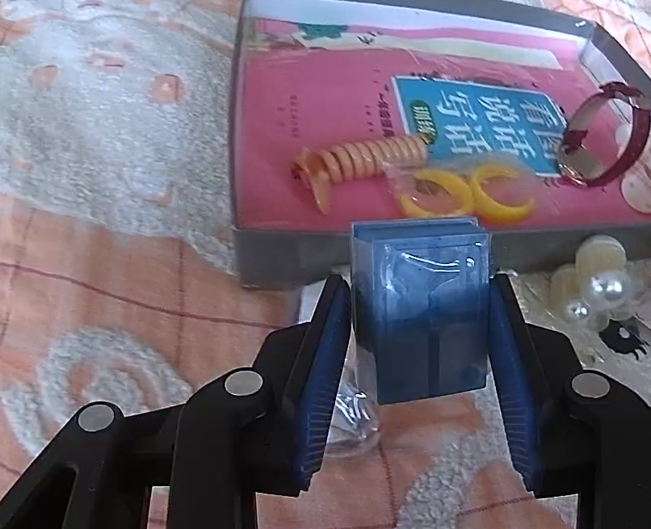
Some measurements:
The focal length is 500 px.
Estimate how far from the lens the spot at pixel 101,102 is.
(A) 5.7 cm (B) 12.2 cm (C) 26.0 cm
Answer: (C) 26.0 cm
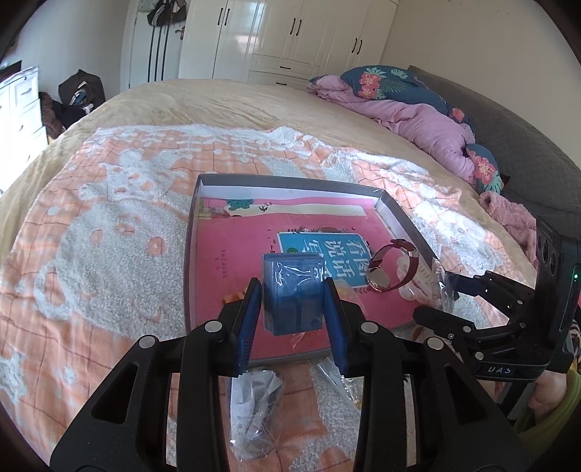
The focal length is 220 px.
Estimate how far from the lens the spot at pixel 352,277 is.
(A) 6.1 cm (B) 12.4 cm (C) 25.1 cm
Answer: (C) 25.1 cm
